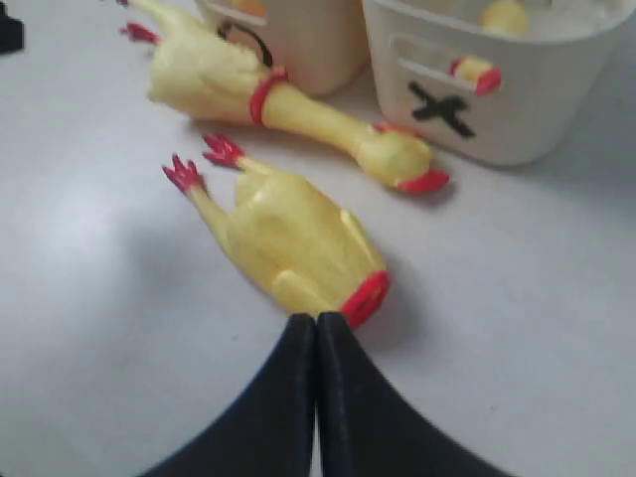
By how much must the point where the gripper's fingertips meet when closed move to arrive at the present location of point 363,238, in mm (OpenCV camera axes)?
(32, -18, 205)

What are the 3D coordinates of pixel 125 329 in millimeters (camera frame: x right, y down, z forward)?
(-143, 83, 370)

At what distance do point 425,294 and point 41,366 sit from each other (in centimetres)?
28.7

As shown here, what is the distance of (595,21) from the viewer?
0.45m

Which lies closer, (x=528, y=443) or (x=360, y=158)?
(x=528, y=443)

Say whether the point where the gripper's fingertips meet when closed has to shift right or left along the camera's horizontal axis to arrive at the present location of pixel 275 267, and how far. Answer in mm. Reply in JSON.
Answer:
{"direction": "left", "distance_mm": 26}

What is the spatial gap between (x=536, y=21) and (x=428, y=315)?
1.019 ft

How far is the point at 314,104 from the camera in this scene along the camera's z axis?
0.40 metres

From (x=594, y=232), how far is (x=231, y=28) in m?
0.33

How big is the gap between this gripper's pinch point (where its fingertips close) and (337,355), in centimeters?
2.8

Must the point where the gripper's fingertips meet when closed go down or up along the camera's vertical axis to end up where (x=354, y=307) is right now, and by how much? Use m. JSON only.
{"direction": "down", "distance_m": 0.024}

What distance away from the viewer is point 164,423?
33.1cm

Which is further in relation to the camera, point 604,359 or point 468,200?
point 468,200

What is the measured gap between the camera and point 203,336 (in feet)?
1.17

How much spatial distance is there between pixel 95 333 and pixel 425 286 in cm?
24.8

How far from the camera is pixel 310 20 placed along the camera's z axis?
0.38m

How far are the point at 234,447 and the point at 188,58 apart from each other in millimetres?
387

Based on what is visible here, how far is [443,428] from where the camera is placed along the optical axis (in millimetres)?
303

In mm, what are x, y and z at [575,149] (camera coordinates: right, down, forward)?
(204, -54, 387)

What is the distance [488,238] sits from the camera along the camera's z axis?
0.36 m

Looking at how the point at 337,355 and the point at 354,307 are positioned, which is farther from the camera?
the point at 354,307

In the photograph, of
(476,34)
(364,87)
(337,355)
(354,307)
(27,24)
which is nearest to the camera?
(337,355)

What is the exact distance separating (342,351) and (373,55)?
31.2 centimetres

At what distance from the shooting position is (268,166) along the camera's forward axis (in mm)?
422

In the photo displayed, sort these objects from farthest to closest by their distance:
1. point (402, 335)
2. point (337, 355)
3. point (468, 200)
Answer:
point (468, 200), point (402, 335), point (337, 355)

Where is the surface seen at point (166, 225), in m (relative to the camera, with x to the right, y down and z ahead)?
(-0.126, 0.006, 0.413)

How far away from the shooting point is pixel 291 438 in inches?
2.64
